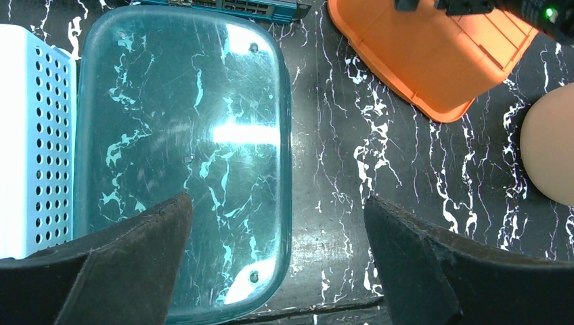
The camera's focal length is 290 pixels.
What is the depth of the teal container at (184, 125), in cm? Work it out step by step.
Physical size ≈ 25.5 cm
Edge pixels: (75, 162), (290, 167)
Size in pixels = √((290 − 75)² + (167 − 162)²) = 215 px
Depth = focal length × physical size ÷ size in pixels = 290 × 25.5 ÷ 215 = 34.4 cm
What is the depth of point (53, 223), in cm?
29.2
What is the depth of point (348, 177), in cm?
41.7
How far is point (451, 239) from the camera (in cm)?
8.9
